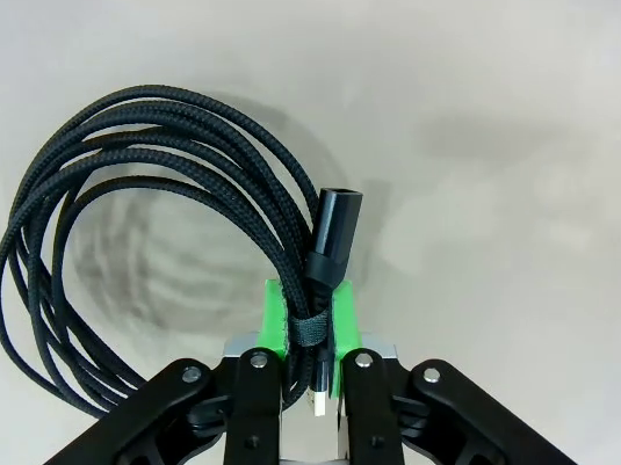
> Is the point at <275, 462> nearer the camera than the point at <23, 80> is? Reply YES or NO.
YES
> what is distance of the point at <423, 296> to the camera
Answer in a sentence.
The photo places the point at <423, 296> at a depth of 186mm.
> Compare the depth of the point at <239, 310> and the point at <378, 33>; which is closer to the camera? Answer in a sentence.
In the comparison between the point at <239, 310> and the point at <378, 33>, the closer to the camera is the point at <378, 33>.
